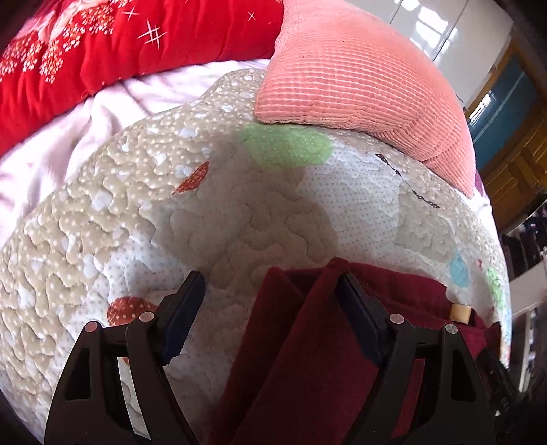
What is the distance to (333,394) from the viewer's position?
85 millimetres

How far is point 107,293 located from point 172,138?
0.445ft

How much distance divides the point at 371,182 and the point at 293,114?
3.92 inches

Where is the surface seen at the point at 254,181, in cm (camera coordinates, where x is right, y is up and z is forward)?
(-1.2, 3.2, 15.6)

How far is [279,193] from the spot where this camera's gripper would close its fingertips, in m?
0.063

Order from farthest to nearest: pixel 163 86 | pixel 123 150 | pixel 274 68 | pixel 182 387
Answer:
pixel 163 86 > pixel 274 68 > pixel 123 150 > pixel 182 387

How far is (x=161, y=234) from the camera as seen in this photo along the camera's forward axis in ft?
0.393

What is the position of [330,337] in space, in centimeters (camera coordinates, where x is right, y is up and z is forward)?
(3.3, -6.2, 10.1)

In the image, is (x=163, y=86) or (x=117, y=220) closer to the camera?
(x=117, y=220)

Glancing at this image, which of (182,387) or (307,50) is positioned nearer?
(182,387)

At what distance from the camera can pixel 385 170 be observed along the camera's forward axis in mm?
204

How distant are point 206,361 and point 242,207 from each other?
10.0 centimetres

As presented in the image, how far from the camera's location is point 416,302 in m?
0.127

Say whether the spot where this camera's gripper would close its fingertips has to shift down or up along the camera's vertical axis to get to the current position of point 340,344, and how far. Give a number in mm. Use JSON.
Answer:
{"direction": "down", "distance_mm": 33}

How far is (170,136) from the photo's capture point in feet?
0.528

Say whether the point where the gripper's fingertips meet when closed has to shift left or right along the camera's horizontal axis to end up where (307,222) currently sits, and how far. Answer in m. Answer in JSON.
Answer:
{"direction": "right", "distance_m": 0.028}

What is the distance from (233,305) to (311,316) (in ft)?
0.143

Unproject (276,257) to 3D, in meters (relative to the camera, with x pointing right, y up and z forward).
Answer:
(0.004, -0.021, 0.133)

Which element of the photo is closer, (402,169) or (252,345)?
(252,345)

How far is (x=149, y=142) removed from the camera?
151 mm

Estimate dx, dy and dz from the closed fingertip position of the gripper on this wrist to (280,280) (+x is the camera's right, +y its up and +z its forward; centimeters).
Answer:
(0.6, 0.5, -2.0)

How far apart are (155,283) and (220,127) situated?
5.74 inches

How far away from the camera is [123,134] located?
14.4 centimetres

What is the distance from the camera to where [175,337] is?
69mm

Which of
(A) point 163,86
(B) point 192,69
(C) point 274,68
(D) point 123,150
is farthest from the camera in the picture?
(B) point 192,69

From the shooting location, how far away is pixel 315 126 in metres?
0.205

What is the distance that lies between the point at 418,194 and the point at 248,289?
0.746ft
